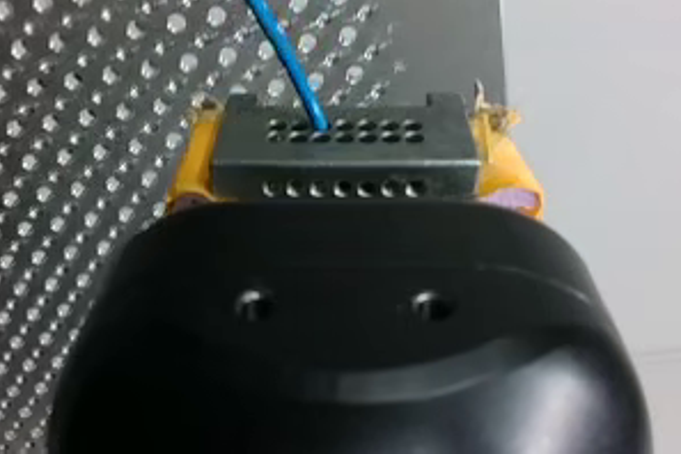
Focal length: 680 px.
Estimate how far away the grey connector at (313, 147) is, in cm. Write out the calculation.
True span ≈ 4.7 cm
Edge pixels: (214, 147), (475, 147)
Span in pixels = 475 - 214 = 261 px
Distance from the camera = focal length * true span / span in pixels = 680 * 4.7 / 261 = 12.2 cm
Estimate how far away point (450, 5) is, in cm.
32.4
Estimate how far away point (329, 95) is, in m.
0.348
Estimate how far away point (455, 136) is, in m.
0.126
